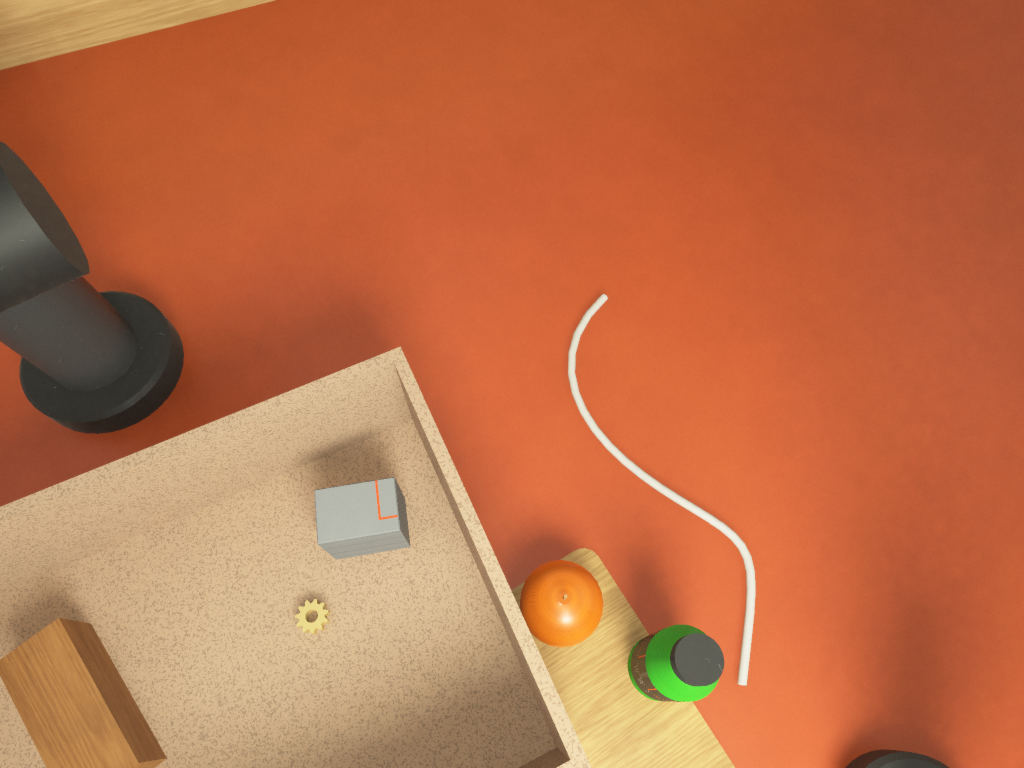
Quick sanity check: the bottle at x=676, y=664 more than 600 mm out from the camera?
no
From the camera, how far is the box at x=361, y=518 in millimeters? Digits only.
517
Which is the closer of the two, the gear at x=306, y=613 or the surface at x=597, y=306?
gear at x=306, y=613
If I'm looking through this camera, how far away is the surface at x=528, y=639 in millimeters? Digits only.
434
